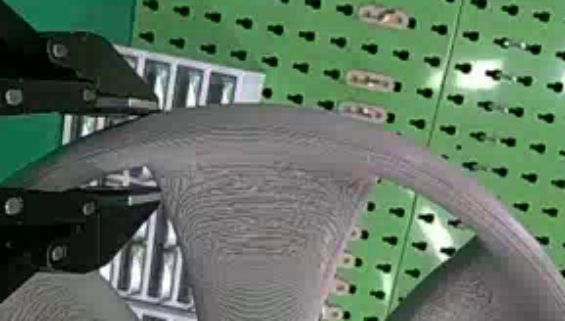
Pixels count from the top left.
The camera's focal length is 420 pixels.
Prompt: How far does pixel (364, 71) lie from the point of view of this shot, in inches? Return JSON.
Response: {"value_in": 24.6}

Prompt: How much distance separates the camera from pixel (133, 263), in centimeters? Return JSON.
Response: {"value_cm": 56.9}

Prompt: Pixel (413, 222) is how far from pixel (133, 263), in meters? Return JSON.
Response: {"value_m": 0.410}

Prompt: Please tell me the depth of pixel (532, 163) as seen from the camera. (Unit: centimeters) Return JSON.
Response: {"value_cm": 61.5}

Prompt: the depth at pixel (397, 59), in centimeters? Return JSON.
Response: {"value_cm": 61.3}

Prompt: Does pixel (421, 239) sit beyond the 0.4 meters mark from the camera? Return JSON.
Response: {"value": true}

